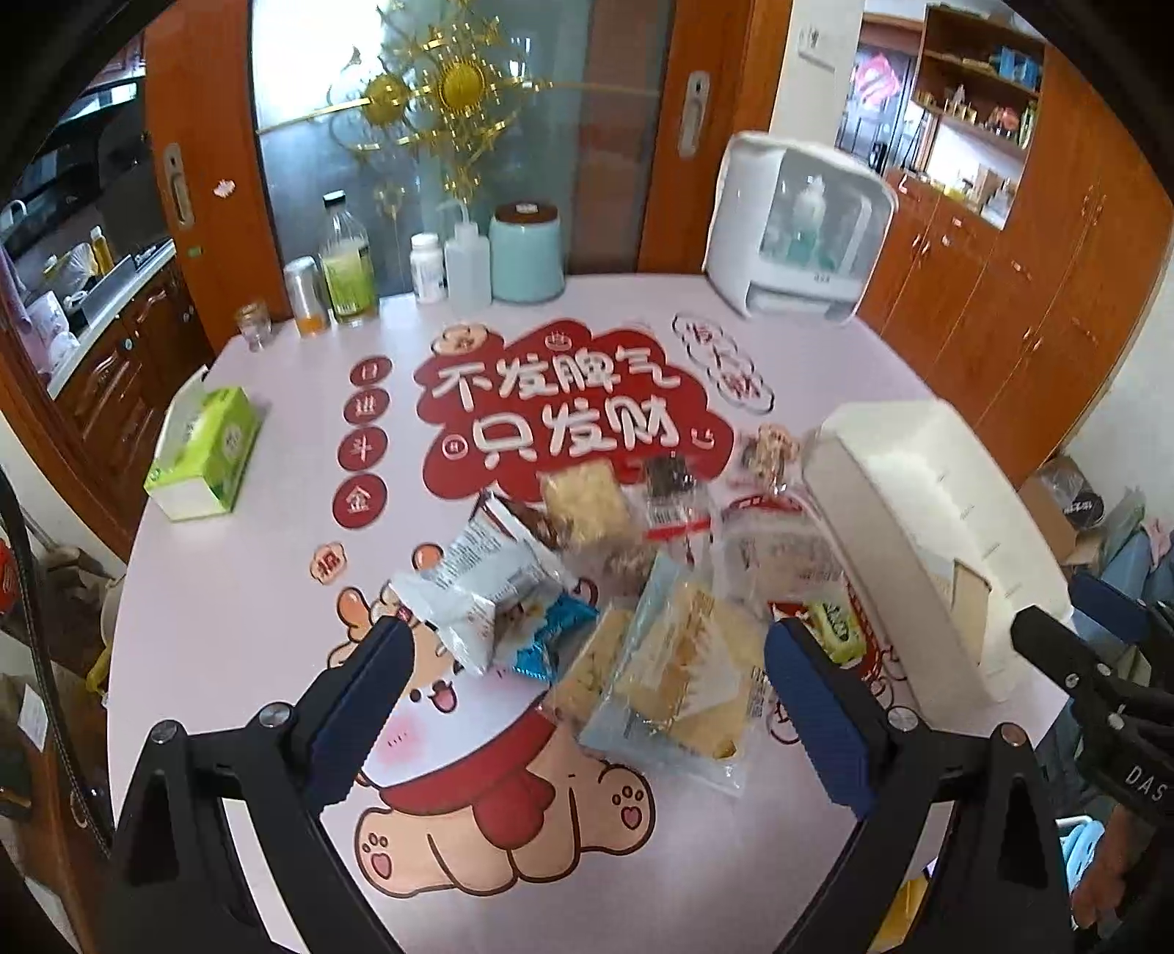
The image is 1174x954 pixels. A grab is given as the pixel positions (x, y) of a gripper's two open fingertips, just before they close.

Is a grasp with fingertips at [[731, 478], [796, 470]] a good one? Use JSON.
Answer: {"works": false, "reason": "blocked"}

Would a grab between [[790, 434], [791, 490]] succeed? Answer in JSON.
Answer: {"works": false, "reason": "misses"}

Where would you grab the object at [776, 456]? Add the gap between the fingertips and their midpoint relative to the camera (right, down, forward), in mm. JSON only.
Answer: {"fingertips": [[744, 443], [760, 500]], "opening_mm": 72, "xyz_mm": [162, -26, 413]}

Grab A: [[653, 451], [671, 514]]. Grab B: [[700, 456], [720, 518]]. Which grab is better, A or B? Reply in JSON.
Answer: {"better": "A", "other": "misses"}

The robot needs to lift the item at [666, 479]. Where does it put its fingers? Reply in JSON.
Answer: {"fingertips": [[663, 448], [671, 520]]}

